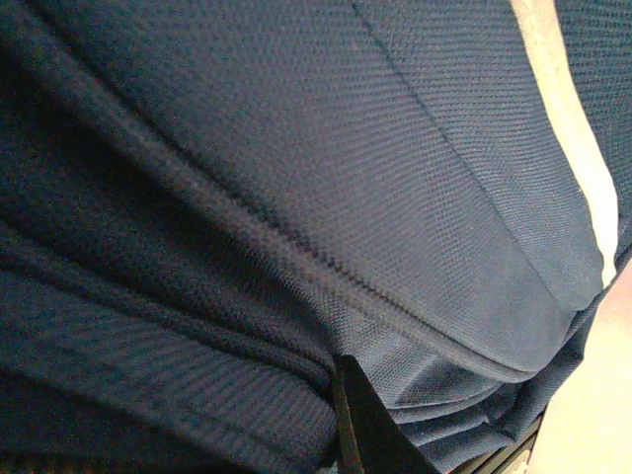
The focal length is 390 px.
<question>Of the spot at (x=461, y=118) and the spot at (x=176, y=257), which has the smaller depth?</question>
<answer>the spot at (x=176, y=257)</answer>
<question>Of the spot at (x=531, y=194) and the spot at (x=439, y=35), which has the smaller depth?</question>
<answer>the spot at (x=439, y=35)</answer>
<question>Of the spot at (x=623, y=129) and the spot at (x=429, y=335), which has the smaller depth?</question>
<answer>the spot at (x=429, y=335)</answer>
<question>How far is the spot at (x=436, y=208) from me, looking through this camera (centimetres)?</question>
<answer>approximately 9.6 cm</answer>
